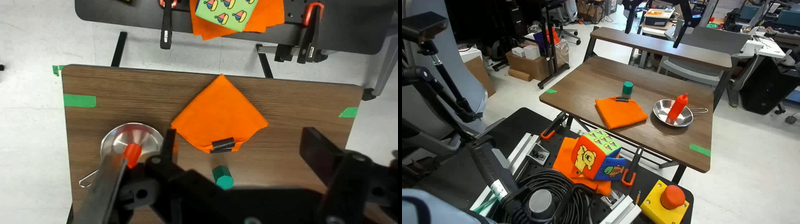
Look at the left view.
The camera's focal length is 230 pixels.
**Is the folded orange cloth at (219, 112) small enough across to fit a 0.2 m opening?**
Yes

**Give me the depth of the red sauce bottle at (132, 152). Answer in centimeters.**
45.3 cm

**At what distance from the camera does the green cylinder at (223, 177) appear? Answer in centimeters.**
49.2 cm

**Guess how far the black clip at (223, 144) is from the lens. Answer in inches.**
18.7 in

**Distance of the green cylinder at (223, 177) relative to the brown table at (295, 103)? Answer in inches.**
8.7 in

